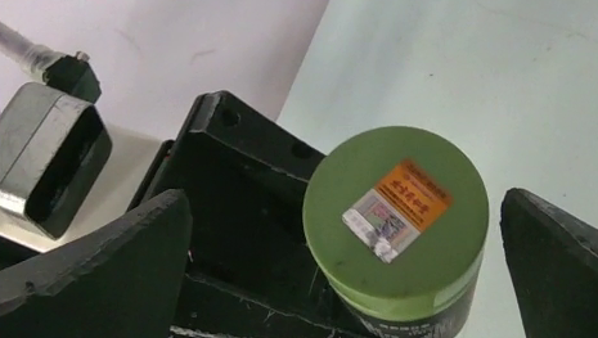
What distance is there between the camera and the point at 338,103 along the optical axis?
0.67 m

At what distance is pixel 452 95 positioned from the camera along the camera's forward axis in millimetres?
516

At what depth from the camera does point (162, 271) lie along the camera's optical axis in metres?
0.13

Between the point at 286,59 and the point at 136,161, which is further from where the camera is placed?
the point at 286,59

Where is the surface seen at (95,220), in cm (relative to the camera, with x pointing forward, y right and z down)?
(21.3, -7.5, 1.9)

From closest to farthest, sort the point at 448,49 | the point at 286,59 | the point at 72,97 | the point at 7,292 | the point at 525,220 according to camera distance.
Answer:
the point at 7,292 < the point at 525,220 < the point at 72,97 < the point at 448,49 < the point at 286,59

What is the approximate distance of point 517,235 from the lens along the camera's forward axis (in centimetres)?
13.3

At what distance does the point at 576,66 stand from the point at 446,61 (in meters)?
0.14

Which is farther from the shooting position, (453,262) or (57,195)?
(57,195)

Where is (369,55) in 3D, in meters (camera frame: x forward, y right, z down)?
(0.633, 0.083, -0.132)

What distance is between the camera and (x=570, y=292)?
10.1cm

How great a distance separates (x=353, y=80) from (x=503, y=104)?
0.23 m

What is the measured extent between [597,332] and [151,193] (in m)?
0.17

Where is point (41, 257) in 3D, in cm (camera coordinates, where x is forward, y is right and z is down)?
(10.0, -4.4, 1.5)

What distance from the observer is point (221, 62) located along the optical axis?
76.2 centimetres

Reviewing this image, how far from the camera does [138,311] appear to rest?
0.12m

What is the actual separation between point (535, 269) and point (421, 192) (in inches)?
1.33

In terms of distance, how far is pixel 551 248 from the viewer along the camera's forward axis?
0.11 m

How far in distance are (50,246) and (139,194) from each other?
3.5 centimetres

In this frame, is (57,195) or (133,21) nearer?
(57,195)

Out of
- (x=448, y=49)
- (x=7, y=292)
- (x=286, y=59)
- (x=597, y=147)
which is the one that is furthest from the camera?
(x=286, y=59)

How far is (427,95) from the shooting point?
543 millimetres

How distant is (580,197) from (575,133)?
49 millimetres
